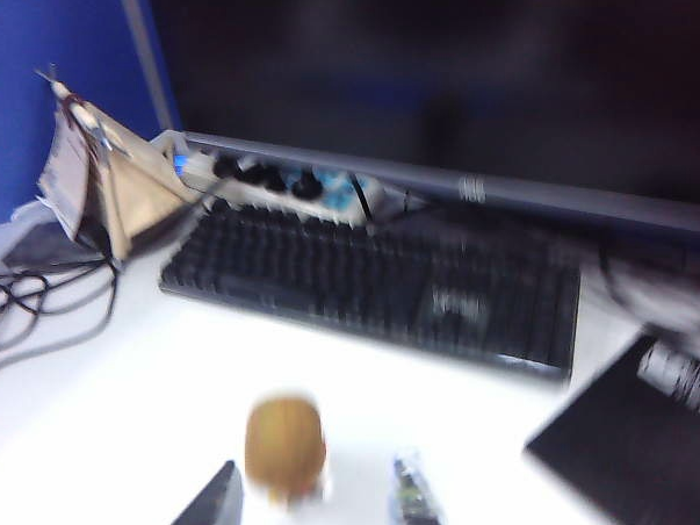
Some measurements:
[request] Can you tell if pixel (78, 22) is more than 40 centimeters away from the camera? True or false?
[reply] true
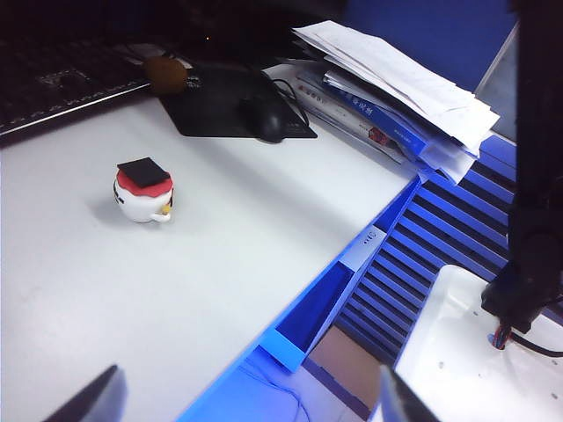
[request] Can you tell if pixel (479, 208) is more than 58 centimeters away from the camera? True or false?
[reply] true
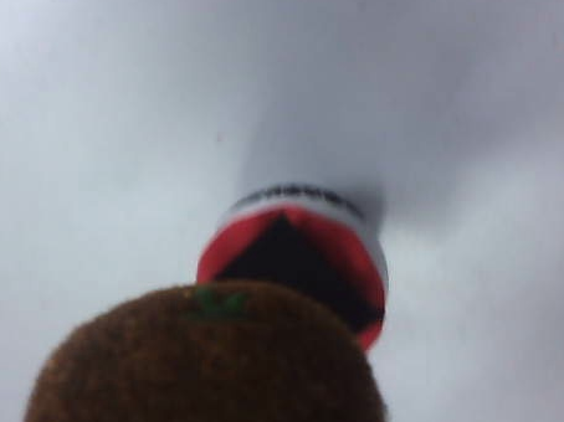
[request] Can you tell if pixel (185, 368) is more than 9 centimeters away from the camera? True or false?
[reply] false
